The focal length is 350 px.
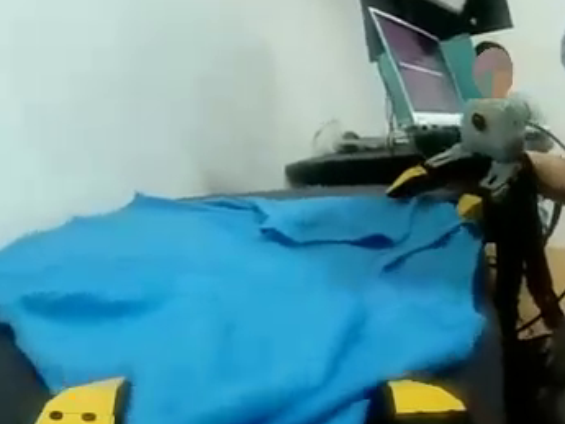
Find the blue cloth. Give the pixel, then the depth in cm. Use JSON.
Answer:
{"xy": [231, 313], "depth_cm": 18.5}

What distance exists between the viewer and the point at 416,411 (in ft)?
0.271

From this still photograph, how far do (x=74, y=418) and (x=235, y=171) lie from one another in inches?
42.82

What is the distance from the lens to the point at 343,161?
1.352 metres

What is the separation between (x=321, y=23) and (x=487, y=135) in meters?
1.712

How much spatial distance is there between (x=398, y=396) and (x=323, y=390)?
0.032 metres

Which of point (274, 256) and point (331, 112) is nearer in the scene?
point (274, 256)

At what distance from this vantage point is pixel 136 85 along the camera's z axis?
0.778 m

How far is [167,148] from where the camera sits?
878 mm

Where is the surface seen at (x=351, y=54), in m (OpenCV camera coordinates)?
(0.468, -1.039, 2.100)

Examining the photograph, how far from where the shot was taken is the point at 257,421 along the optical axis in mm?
105

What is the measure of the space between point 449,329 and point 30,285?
1.128 feet

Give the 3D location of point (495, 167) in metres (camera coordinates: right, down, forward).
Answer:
(0.247, -0.054, 0.345)

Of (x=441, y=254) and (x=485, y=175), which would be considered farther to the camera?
(x=485, y=175)

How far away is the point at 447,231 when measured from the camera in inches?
11.15

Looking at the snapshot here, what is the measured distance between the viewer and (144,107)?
0.805m

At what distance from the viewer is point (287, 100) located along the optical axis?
144.6cm
